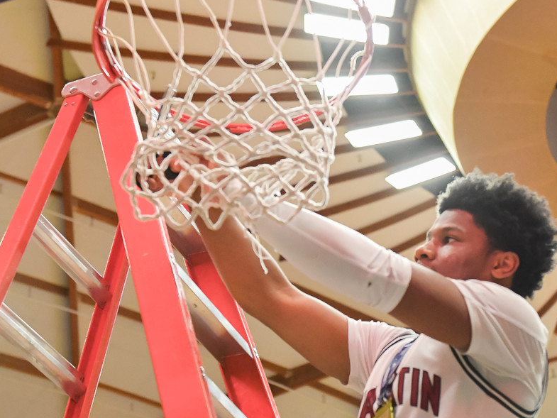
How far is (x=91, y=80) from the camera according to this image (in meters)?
3.16

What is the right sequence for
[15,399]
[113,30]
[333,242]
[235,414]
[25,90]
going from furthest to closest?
[15,399] → [25,90] → [113,30] → [235,414] → [333,242]

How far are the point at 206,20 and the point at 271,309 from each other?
4512mm

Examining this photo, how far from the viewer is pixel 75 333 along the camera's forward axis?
380 inches

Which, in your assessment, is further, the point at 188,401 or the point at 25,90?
the point at 25,90

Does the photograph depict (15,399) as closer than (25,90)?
No

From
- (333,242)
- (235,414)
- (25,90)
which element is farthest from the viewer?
(25,90)

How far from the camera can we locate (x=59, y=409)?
10.4m

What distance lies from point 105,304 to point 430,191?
5709 mm

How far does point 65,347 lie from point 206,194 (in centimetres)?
807

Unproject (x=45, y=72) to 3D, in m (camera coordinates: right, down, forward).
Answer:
(-2.12, -1.24, 7.84)

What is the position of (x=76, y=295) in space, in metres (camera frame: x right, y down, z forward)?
(-2.19, 0.94, 9.36)

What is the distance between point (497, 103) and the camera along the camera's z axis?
676 cm

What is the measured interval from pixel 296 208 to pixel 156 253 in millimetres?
647

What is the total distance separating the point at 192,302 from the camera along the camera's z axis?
2.57 metres

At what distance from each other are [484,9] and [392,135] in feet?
6.10

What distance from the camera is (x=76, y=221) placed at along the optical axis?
878cm

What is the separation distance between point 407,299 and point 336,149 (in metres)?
5.87

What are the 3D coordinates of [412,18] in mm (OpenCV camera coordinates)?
(1098, -1557, 7021)

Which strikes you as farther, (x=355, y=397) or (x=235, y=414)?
(x=355, y=397)

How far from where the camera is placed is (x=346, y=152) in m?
7.92

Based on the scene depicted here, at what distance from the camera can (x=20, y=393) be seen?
10115mm

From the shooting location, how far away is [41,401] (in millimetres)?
10300
